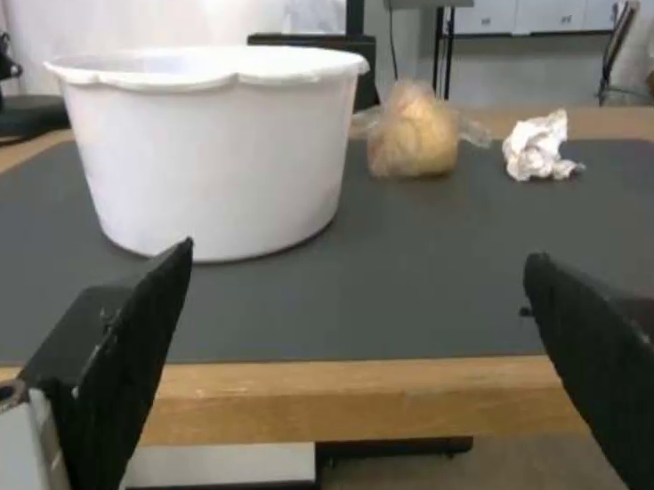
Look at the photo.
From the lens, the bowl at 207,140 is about 10 in away.
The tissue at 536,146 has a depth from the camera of 18 in.
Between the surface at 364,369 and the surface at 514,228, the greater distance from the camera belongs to the surface at 514,228.
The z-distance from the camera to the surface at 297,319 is 10 in.
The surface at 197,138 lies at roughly 10 in from the camera.
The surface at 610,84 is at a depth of 85 in.
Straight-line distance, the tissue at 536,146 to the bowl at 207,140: 14 in.
